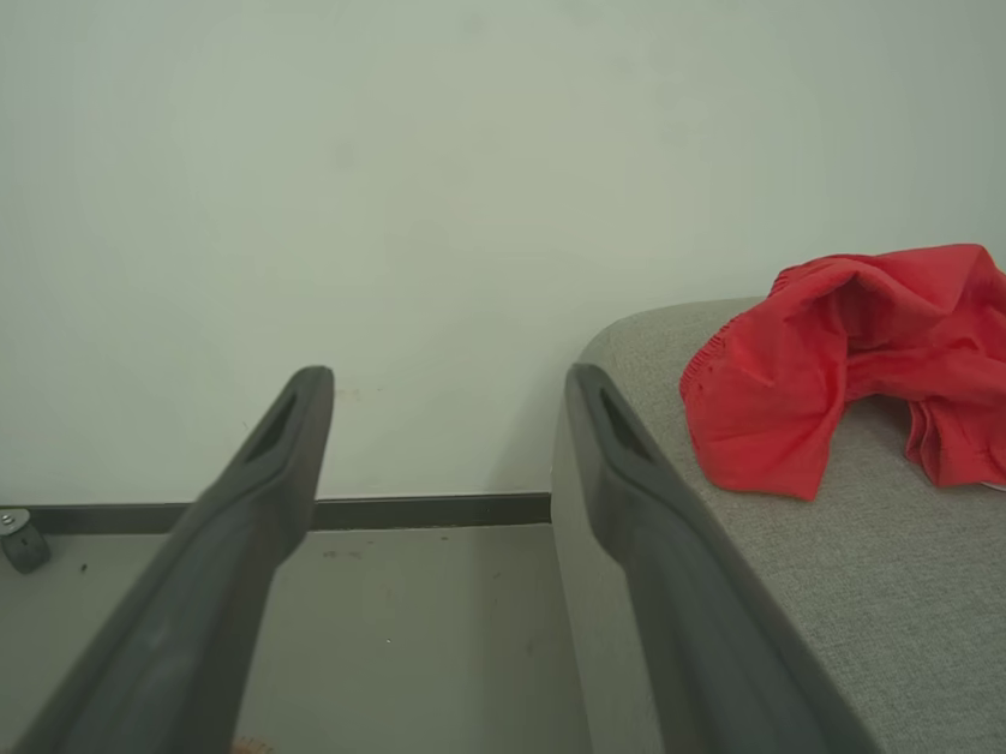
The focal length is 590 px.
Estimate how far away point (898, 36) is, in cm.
47.3
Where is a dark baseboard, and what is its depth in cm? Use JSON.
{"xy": [512, 509], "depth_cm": 74.3}
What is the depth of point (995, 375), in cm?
27.8
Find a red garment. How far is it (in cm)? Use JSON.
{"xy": [890, 323], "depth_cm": 29.1}
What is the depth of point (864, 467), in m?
0.311
